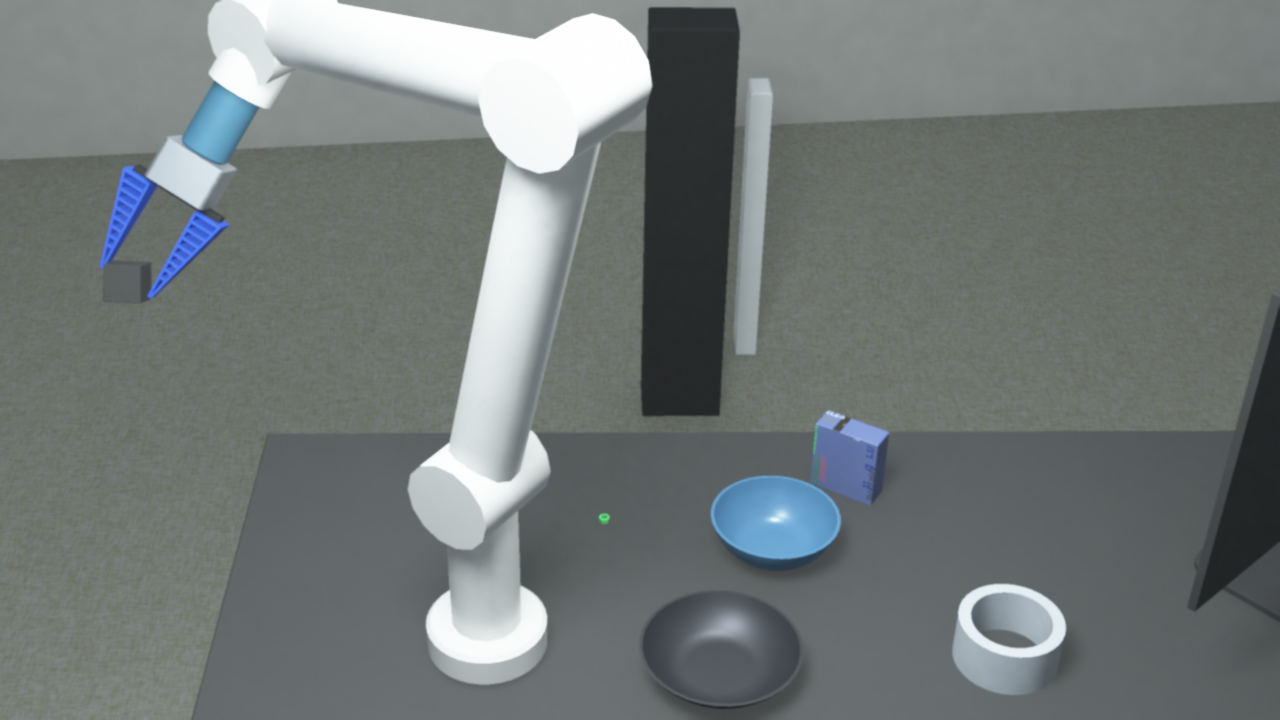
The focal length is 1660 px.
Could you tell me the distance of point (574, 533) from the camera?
170.7cm

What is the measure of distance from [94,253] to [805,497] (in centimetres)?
242.6

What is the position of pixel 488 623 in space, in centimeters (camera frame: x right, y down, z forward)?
(-13.8, 24.1, 151.2)

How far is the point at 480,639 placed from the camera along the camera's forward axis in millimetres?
1523

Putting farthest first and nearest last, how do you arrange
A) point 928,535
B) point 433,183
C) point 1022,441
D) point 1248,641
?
point 433,183 > point 1022,441 > point 928,535 > point 1248,641

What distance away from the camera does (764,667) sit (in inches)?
60.83

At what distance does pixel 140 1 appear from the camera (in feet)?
12.654

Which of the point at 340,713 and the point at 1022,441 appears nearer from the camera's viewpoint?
the point at 340,713

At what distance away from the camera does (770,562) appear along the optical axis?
1.619 m

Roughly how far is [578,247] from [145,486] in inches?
45.55

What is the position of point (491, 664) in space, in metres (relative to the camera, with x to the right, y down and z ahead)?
(-0.135, 0.278, 1.509)

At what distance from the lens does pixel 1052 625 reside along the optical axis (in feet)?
5.053

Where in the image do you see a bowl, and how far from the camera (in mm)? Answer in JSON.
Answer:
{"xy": [721, 649], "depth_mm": 1564}

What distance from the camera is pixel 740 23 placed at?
4.089m

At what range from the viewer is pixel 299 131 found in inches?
161.17

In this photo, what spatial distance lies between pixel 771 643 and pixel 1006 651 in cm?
21.6

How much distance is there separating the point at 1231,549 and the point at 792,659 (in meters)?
0.404

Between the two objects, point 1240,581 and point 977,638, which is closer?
point 977,638
